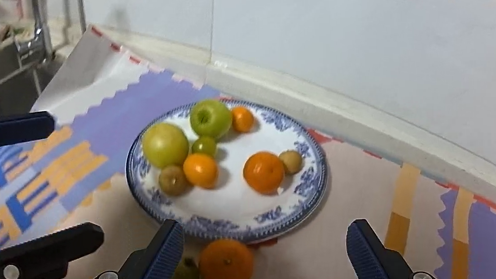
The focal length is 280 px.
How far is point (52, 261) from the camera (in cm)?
8.0
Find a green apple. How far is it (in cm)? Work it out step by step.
Pixel: (210, 118)
Endpoints: (190, 119), (231, 119)
Size in the image = 231 - 190 = 41 px
Physical size ≈ 4.9 cm
Distance from the camera = focal length * physical size / size in the image = 280 * 4.9 / 41 = 33.5 cm
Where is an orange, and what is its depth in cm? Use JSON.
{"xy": [225, 260], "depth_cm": 18.3}
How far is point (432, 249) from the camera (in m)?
0.241
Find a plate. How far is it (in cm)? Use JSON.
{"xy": [232, 210], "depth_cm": 25.6}
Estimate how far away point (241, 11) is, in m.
0.335
